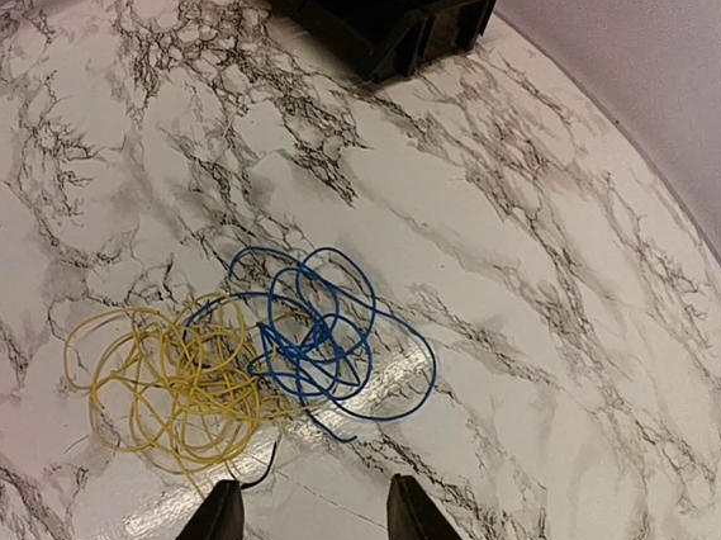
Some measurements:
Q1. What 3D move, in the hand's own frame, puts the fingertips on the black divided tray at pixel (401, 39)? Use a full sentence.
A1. Measured from the fingertips in the gripper frame, the black divided tray at pixel (401, 39) lies 71 millimetres right, 123 millimetres up and 297 millimetres forward.

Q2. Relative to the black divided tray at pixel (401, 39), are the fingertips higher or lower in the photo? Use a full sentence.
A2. The fingertips are lower in the photo.

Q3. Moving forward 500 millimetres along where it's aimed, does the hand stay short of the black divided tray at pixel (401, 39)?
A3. no

